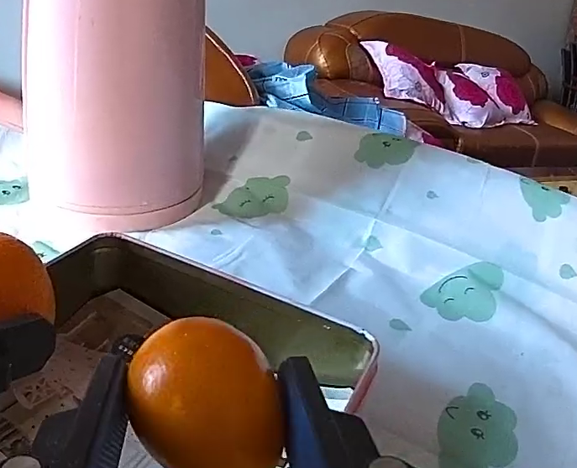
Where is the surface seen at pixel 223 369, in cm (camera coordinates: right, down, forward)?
(-1.3, 2.8, 10.2)

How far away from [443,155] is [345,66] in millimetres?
2153

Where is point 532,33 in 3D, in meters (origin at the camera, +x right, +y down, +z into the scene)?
(1.994, -1.550, 3.552)

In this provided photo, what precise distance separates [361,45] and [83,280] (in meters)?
2.483

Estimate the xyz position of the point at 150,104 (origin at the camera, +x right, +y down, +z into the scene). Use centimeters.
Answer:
(-8.9, -8.6, 32.3)

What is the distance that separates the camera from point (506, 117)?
2678 millimetres

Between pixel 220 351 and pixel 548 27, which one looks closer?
pixel 220 351

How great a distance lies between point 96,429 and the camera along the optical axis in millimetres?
83

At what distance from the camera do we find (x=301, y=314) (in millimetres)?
222

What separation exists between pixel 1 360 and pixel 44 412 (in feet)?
0.303

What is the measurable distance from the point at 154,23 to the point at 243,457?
0.918 ft

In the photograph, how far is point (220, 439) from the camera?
9.6 centimetres

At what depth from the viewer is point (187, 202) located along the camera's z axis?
0.377 metres

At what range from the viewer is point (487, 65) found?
9.797 feet

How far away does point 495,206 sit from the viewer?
365mm

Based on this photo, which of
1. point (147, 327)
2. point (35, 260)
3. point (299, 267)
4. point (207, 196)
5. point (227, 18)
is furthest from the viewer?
point (227, 18)

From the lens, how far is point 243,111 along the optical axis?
460 mm

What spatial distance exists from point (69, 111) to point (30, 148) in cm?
5.5

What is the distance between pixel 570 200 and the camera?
1.167 ft

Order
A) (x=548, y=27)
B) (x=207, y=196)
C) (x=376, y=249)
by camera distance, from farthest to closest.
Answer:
1. (x=548, y=27)
2. (x=207, y=196)
3. (x=376, y=249)

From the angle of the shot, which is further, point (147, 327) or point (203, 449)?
point (147, 327)

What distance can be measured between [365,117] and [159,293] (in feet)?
4.661

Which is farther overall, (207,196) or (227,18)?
(227,18)
